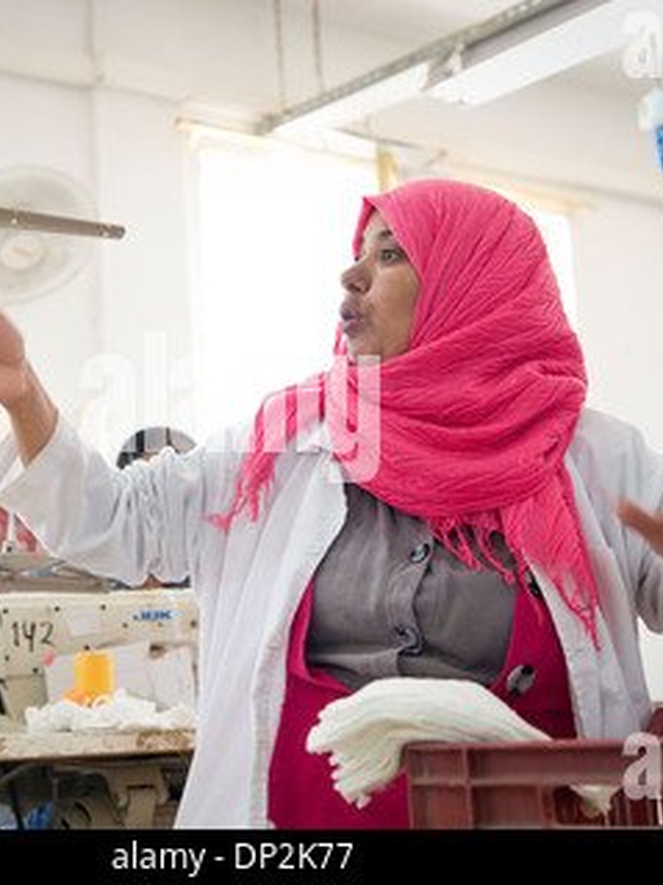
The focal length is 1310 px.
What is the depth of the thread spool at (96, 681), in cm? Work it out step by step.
Edges: (89, 651), (89, 705)
True size ~ 8.6 cm
Size in pixels = 705 - 651 = 54 px
Distance from the camera = focal length * true size / size in pixels = 1310 * 8.6 / 54 = 208.6 cm
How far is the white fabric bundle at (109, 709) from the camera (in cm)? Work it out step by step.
Edges: (25, 712), (195, 710)
True size ~ 24.5 cm
Size in pixels = sqrt((195 - 25)**2 + (712 - 710)**2) = 170 px
Distance from the camera = focal length * true size / size in pixels = 1310 * 24.5 / 170 = 188.8 cm
